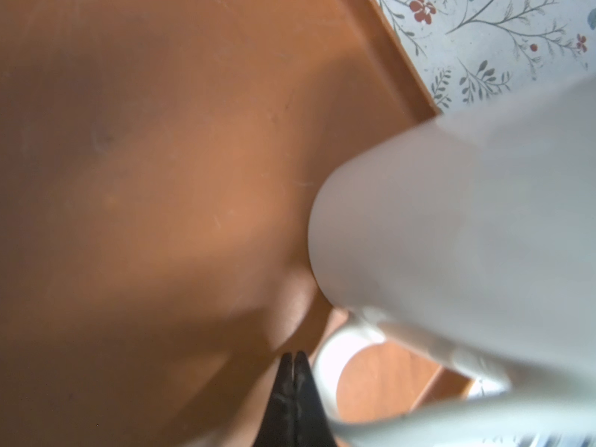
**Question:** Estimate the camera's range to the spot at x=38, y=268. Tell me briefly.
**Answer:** Depth: 3.4 in.

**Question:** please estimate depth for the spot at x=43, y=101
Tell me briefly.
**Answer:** Roughly 3.5 in.

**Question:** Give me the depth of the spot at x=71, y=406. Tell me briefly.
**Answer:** 3.4 in from the camera.

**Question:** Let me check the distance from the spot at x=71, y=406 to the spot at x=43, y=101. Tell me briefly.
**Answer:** About 4.0 in, straight-line.

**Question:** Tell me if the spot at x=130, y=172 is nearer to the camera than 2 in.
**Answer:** no

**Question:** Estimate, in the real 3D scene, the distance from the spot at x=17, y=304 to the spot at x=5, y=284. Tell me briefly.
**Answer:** roughly 0.3 in

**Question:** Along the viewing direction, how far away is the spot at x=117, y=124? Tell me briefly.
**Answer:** Looks like 3.8 in.

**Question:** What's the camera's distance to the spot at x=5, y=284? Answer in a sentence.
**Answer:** I'd estimate 3.2 in.

